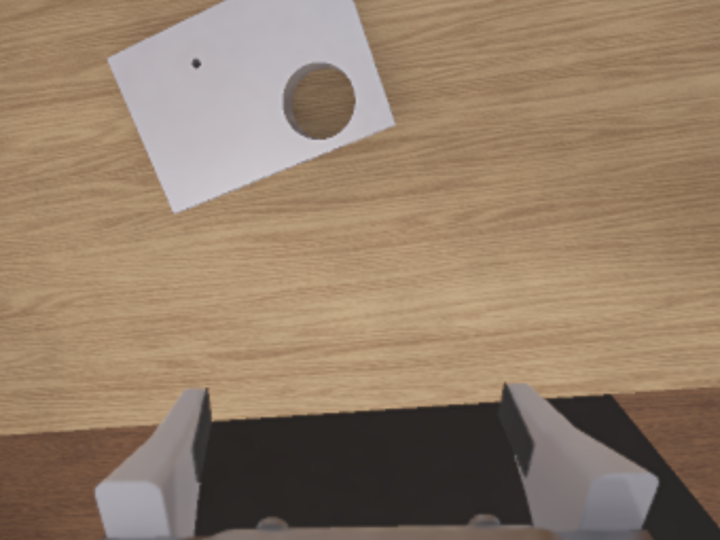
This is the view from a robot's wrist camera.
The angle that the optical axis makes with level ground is 77 degrees.
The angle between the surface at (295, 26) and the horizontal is 0 degrees.
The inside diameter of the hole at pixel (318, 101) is 2 in.
